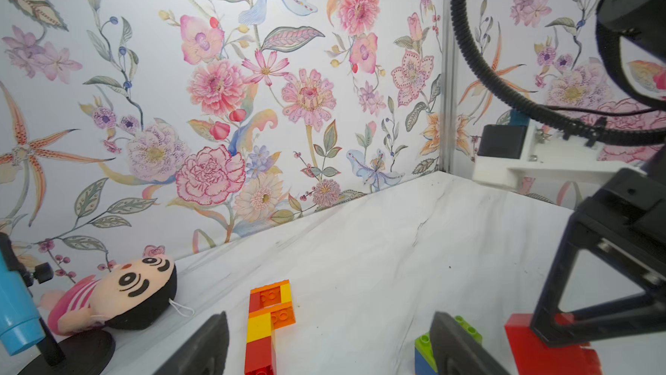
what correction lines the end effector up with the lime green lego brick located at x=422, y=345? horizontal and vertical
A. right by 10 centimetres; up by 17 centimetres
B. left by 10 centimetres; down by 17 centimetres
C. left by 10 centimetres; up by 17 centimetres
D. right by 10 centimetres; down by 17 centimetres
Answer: D.
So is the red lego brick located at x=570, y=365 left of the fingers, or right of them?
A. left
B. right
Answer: B.
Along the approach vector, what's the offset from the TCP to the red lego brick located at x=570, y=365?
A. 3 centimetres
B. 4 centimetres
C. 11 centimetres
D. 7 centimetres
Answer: A.
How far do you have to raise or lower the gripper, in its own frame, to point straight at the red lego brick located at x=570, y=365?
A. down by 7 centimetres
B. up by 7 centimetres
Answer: A.
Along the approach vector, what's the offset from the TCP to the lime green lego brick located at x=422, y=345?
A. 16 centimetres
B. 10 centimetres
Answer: B.
